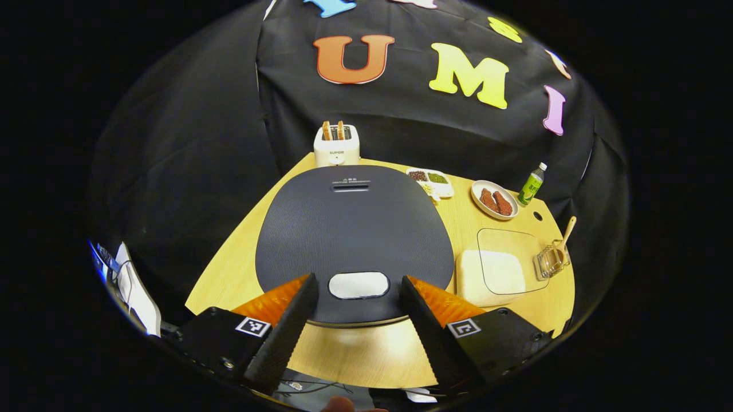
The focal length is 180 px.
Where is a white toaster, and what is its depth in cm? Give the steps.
Pixel: (337, 152)
Opposite edges: (313, 146), (359, 144)
Size in the image = sqrt((359 - 313)^2 + (146 - 144)^2) = 46 px
Physical size: about 10.9 cm
Depth = focal length * physical size / size in the image = 180 * 10.9 / 46 = 42.7 cm
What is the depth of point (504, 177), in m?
0.646
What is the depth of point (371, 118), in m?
0.615
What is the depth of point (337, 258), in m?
0.169
